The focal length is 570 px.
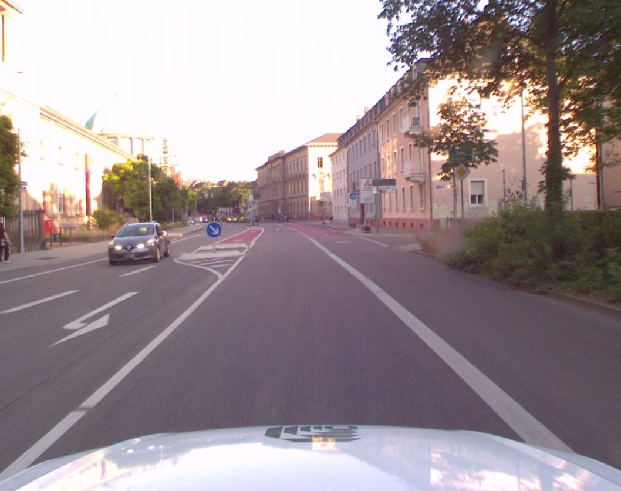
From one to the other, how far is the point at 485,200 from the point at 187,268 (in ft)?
96.4

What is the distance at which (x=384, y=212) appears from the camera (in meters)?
58.8

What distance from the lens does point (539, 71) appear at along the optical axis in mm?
14954

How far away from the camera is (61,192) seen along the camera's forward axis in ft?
160

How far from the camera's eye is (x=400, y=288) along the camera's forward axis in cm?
1178

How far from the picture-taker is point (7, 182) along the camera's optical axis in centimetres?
2410

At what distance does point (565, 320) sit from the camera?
824cm

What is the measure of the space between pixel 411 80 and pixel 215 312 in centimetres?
990

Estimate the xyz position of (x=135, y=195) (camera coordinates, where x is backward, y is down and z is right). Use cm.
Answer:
(-6075, -541, -1888)

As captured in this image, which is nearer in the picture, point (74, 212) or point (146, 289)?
point (146, 289)

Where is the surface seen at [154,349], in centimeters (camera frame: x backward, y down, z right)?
(-669, 119, -183)

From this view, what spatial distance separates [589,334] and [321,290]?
5.40 m

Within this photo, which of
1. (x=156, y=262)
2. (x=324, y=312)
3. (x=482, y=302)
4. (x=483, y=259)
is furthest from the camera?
(x=156, y=262)

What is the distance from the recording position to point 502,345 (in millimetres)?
6667

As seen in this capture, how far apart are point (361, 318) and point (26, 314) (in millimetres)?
5813

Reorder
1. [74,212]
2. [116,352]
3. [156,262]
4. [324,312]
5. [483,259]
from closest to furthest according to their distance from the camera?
[116,352]
[324,312]
[483,259]
[156,262]
[74,212]

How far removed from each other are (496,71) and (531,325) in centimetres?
735

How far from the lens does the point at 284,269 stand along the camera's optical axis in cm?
1596

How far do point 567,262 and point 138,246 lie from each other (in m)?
14.6

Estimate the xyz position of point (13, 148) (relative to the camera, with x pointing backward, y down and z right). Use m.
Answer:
(-24.36, -4.19, -12.91)

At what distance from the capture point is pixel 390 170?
182 ft

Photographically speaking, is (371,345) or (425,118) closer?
(371,345)

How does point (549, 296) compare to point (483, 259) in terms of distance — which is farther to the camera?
point (483, 259)
